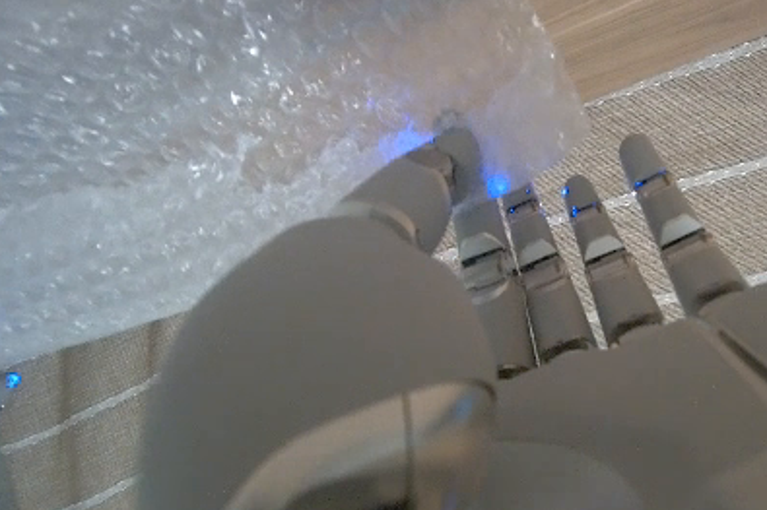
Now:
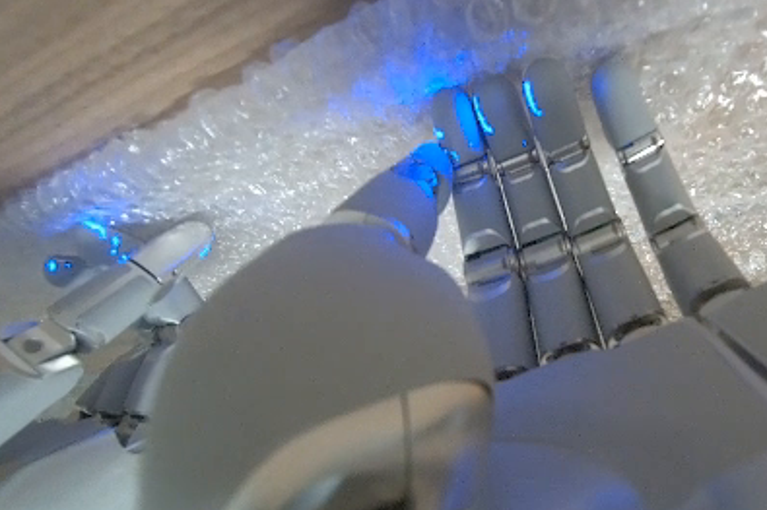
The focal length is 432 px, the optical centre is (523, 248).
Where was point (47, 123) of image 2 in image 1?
out of view
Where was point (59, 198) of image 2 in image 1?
out of view
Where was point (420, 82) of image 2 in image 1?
out of view
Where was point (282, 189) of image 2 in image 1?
out of view
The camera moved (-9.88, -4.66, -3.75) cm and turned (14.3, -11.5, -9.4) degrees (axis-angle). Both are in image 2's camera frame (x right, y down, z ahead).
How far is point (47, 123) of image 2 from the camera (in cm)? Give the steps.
Same point in image 1: out of view, so can't triangulate
Depth by eye ≈ 13.8 cm
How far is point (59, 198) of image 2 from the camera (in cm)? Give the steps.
Same point in image 1: out of view, so can't triangulate
Depth by eye ≈ 17.4 cm
